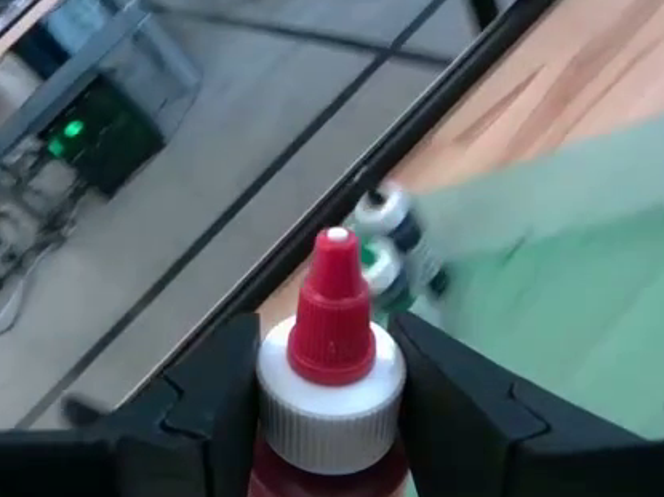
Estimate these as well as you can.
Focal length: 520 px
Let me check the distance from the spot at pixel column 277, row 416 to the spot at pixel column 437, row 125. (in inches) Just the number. 17
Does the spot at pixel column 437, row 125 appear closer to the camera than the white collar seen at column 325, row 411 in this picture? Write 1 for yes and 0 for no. 0
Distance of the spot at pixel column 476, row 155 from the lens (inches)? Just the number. 17
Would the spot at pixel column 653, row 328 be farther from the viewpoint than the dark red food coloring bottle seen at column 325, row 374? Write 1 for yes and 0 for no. 1
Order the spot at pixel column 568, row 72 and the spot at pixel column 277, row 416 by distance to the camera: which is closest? spot at pixel column 277, row 416
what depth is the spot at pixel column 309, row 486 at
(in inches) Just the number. 4
